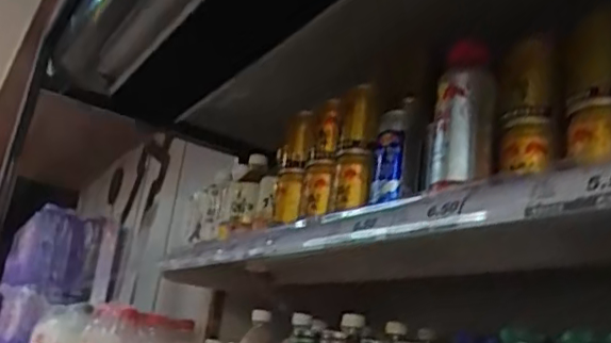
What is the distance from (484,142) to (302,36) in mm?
326

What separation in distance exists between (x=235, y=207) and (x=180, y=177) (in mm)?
768

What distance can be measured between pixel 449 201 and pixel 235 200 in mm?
536

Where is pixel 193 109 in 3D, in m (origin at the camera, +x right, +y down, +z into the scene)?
(-0.211, -0.117, 1.185)

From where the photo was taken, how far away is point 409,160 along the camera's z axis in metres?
0.716

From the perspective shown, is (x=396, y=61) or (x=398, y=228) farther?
(x=396, y=61)

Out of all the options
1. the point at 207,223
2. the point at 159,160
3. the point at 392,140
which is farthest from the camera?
the point at 159,160

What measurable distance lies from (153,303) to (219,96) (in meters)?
0.538

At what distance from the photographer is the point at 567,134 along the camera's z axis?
0.577 metres

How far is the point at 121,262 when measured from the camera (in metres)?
1.381

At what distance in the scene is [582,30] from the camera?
23.29 inches

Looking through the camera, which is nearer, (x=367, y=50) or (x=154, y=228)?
(x=367, y=50)

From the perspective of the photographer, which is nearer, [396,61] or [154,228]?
[396,61]

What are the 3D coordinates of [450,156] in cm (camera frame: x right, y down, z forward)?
(14.2, -1.5, 61.7)

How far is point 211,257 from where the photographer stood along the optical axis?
3.173ft

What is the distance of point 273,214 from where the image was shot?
89.3cm

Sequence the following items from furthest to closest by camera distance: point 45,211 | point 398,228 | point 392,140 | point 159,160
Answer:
point 45,211, point 159,160, point 392,140, point 398,228

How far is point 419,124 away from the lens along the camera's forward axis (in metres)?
0.754

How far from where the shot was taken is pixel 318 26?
0.834 metres

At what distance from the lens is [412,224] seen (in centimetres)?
58.8

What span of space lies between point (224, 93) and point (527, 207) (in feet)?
2.310

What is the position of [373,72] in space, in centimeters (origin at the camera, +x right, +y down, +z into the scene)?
(10.1, -14.7, 94.1)

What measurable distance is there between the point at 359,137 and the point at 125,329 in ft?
2.497
